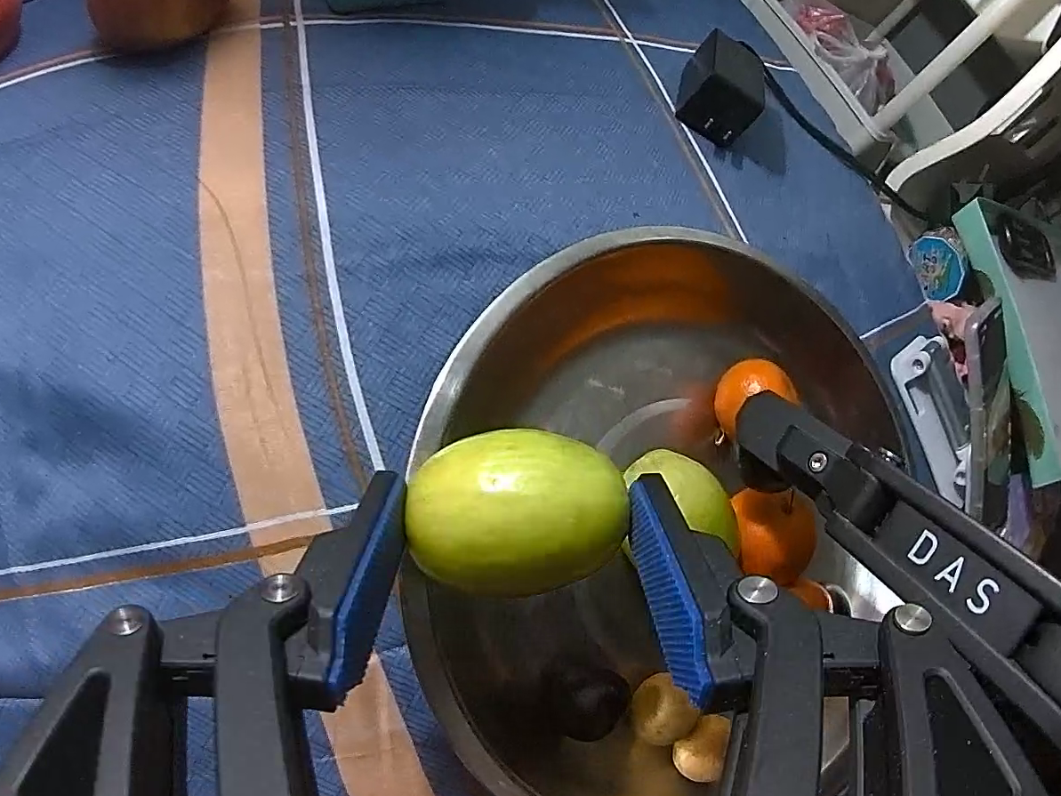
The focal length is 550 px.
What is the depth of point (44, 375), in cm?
13.4
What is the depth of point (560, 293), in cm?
17.9
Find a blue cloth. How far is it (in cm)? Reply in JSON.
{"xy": [69, 273], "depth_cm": 14.7}
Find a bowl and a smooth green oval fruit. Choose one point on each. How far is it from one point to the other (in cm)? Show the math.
Bowl: at (608, 345), depth: about 20.7 cm
Smooth green oval fruit: at (510, 510), depth: about 10.5 cm
Difference across the image: about 4.9 cm
Depth difference = 20.7 - 10.5 = 10.2 cm
Total distance = sqrt(difference across the image^2 + depth difference^2) = sqrt(4.9^2 + 10.2^2) = 11.3 cm
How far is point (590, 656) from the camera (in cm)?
16.4
